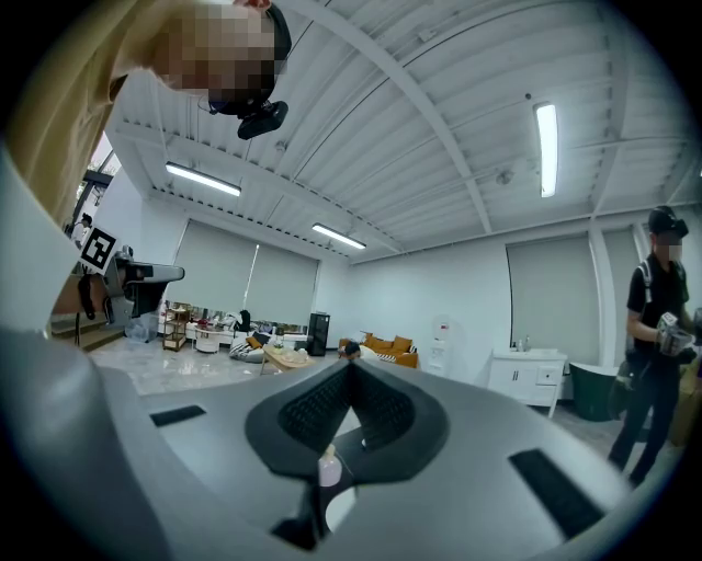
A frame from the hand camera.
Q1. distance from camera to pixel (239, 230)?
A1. Estimated at 3.34 m.

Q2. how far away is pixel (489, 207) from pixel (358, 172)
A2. I'd say 1.96 m.

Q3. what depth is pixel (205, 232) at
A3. I'd say 3.03 m.

